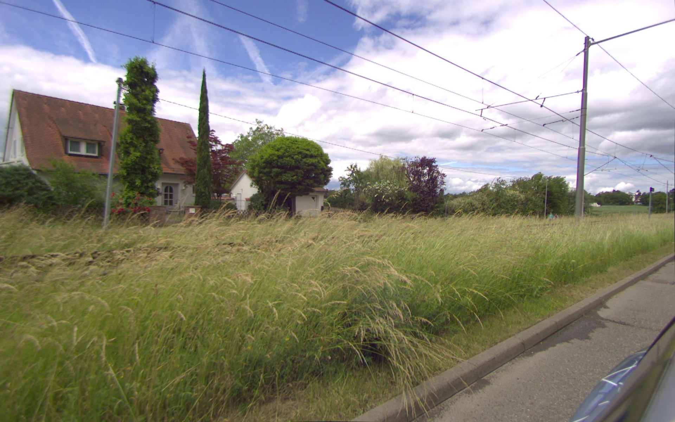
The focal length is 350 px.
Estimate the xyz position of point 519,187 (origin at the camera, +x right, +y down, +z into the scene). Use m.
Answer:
(26.80, -2.69, 50.23)

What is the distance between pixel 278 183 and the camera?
82.3ft

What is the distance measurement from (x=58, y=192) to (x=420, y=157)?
28.1m

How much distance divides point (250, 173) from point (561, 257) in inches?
967

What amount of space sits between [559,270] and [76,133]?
29.2 metres

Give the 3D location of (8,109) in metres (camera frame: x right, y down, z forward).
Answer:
(-23.40, -6.73, 25.18)

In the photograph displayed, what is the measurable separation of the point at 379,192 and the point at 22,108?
26.9m

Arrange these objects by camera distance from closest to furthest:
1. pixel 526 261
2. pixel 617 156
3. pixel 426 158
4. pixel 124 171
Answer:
pixel 526 261
pixel 124 171
pixel 426 158
pixel 617 156

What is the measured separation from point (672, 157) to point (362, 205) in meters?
33.1

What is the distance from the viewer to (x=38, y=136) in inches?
917

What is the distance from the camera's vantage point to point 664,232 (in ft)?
49.7

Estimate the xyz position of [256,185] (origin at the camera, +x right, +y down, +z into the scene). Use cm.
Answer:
(-700, -185, 3182)

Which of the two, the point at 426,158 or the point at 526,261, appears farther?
the point at 426,158

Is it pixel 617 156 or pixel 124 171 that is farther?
pixel 617 156

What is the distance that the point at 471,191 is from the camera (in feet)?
144

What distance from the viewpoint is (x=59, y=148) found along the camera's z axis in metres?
23.8

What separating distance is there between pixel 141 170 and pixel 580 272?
66.3ft

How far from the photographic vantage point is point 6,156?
2718cm

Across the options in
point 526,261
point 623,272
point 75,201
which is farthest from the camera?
point 75,201

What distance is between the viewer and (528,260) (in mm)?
5623

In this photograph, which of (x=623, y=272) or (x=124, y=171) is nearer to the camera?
(x=623, y=272)

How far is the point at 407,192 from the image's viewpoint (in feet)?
106

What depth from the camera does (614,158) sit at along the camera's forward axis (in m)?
40.5
